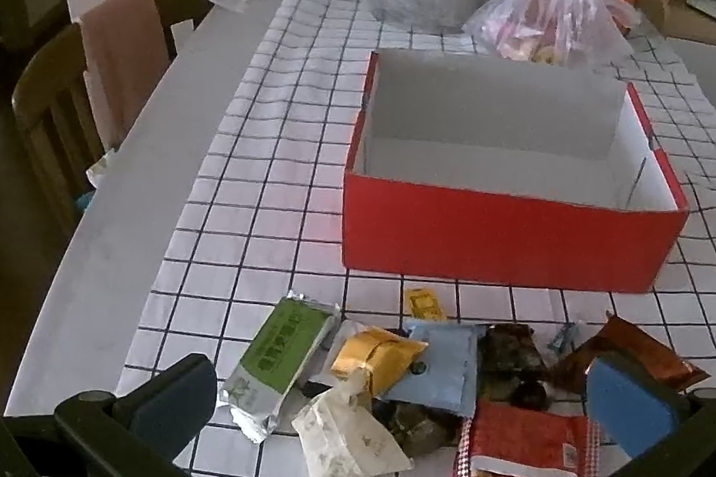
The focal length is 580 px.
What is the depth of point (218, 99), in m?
0.679
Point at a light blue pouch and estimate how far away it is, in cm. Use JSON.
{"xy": [439, 370], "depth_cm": 38.5}
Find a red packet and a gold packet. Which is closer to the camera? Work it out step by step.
Red packet: at (525, 467), depth ≈ 34.0 cm
Gold packet: at (376, 358), depth ≈ 37.7 cm
Depths: 34.0 < 37.7
Answer: red packet
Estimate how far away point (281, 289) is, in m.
0.473
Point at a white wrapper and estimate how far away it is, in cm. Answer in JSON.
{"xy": [350, 445], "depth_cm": 33.8}
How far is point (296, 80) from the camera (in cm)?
71.8
